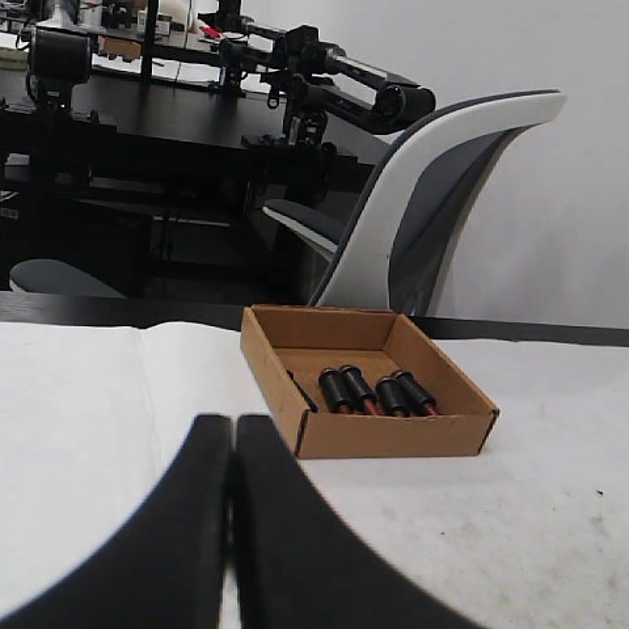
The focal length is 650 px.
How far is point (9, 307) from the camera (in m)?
0.569
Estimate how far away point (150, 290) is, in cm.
206.4
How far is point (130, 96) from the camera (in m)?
1.595
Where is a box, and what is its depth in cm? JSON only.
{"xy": [303, 341], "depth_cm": 58.6}
